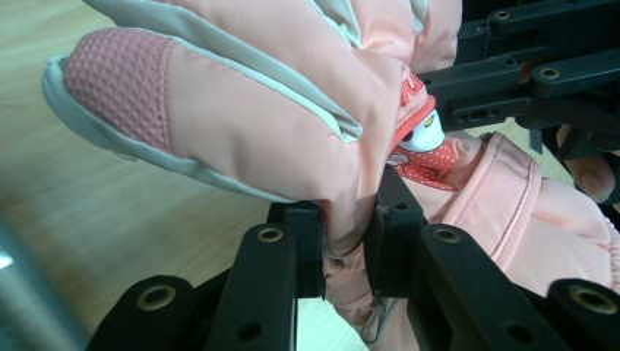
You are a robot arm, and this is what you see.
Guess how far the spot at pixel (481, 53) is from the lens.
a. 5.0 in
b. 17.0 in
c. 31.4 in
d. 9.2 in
a
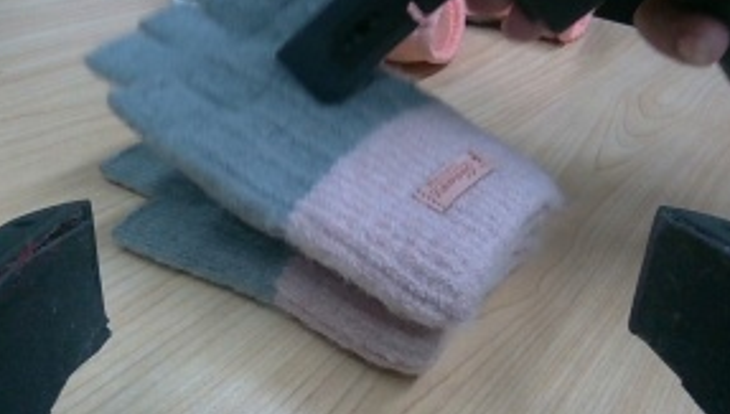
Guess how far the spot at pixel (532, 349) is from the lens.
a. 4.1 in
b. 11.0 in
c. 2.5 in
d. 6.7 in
d
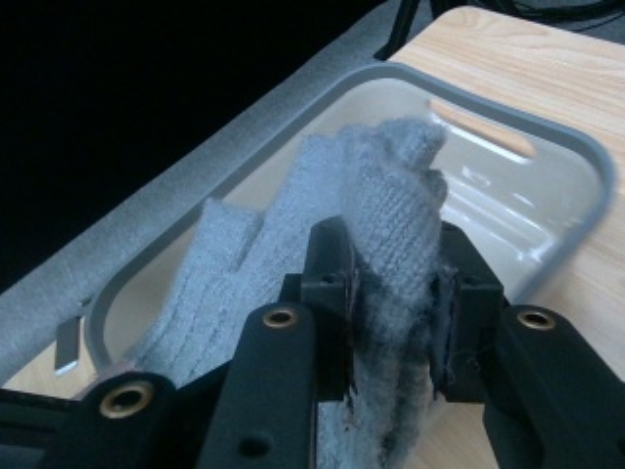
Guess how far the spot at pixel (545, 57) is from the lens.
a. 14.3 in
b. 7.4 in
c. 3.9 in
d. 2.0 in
a
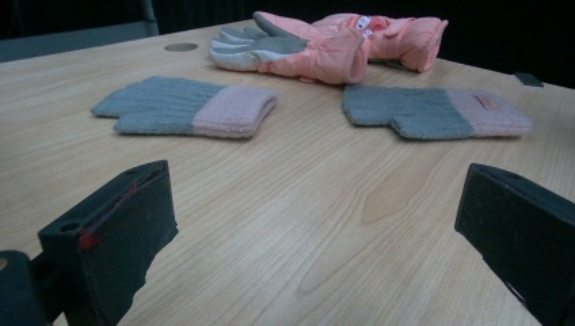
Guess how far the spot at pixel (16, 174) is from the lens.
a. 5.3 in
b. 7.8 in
b
